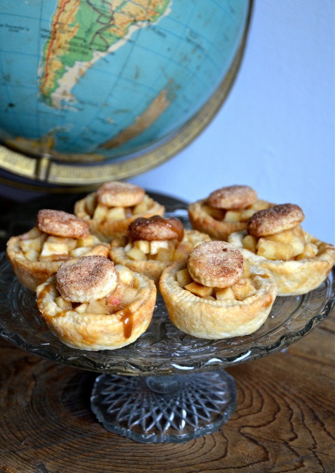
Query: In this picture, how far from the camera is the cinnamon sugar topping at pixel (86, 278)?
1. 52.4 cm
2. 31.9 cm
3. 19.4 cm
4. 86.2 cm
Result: 1
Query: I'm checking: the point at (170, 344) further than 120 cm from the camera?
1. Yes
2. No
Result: 2
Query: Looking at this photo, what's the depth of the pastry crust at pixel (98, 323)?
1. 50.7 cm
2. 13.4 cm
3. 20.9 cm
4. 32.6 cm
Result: 1
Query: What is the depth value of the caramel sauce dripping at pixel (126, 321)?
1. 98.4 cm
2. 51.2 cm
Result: 2
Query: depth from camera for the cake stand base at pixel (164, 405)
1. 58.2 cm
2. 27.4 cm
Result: 1
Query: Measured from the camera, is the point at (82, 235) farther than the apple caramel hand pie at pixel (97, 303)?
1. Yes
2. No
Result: 1
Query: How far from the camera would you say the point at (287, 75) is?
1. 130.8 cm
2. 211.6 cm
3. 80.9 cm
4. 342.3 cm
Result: 3
